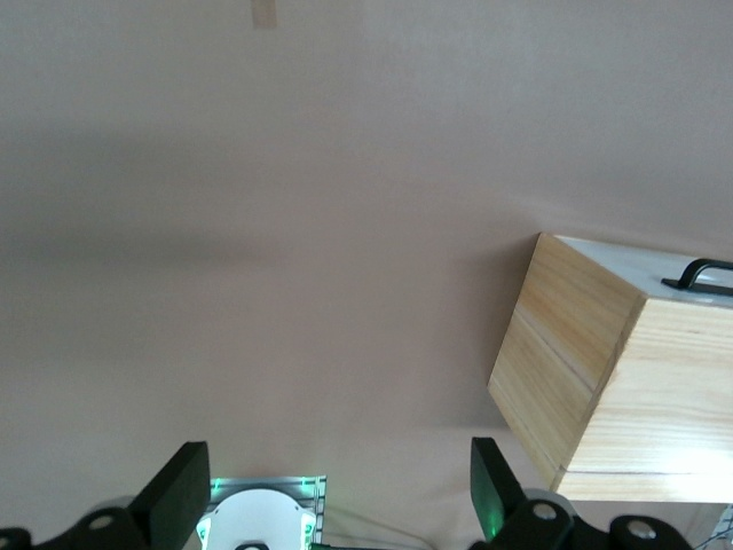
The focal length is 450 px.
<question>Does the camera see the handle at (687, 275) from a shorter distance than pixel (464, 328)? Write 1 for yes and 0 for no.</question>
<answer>1</answer>
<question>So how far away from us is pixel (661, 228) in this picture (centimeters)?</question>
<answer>61.6</answer>
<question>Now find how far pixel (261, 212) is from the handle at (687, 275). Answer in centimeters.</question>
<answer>46.9</answer>
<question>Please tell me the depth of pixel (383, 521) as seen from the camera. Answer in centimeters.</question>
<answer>77.4</answer>
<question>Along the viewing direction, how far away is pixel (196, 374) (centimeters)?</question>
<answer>60.2</answer>
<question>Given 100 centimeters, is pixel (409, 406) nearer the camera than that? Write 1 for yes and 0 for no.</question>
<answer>1</answer>
